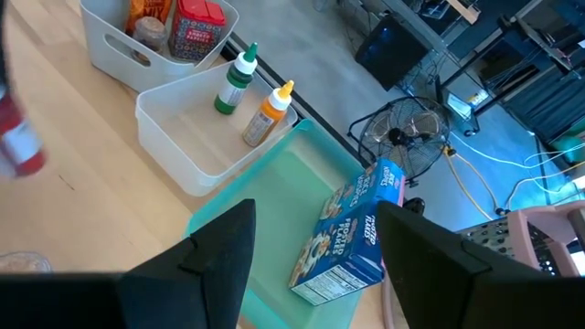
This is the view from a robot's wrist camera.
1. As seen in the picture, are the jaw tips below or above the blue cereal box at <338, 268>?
Above.
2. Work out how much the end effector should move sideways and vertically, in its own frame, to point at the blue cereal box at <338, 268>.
1.4 in to the right, 5.5 in down.
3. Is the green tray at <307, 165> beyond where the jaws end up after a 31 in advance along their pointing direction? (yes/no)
No.
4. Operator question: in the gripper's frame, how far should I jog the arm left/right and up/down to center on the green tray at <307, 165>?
0.6 in to the right, 4.7 in down.
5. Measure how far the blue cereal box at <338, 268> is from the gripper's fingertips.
7.8 in.
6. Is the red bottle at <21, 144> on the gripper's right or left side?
Left.
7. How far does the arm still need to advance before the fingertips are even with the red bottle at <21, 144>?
4.1 in.
